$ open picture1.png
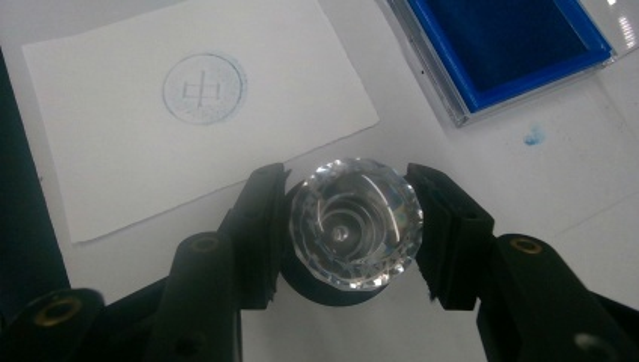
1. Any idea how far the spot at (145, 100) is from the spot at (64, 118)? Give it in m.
0.038 m
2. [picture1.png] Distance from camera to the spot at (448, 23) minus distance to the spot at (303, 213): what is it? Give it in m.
0.079 m
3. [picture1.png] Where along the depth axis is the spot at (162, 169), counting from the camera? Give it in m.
0.152 m
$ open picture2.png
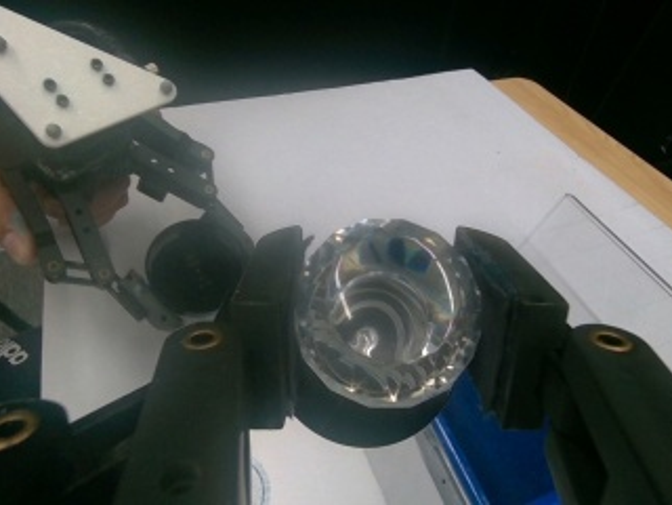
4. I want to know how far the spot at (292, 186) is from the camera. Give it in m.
0.400 m
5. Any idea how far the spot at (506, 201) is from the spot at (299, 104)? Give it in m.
0.240 m
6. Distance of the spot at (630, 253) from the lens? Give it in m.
0.242 m
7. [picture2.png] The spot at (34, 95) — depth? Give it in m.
0.179 m
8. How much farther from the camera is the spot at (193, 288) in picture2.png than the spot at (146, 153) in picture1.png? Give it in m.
0.093 m
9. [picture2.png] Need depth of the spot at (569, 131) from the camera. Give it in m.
0.530 m
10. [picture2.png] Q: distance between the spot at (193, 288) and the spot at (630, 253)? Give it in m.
0.236 m
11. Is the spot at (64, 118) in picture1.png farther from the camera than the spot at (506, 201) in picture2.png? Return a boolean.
false
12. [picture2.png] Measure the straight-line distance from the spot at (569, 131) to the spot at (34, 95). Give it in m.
0.533 m
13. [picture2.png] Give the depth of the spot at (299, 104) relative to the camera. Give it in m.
0.493 m
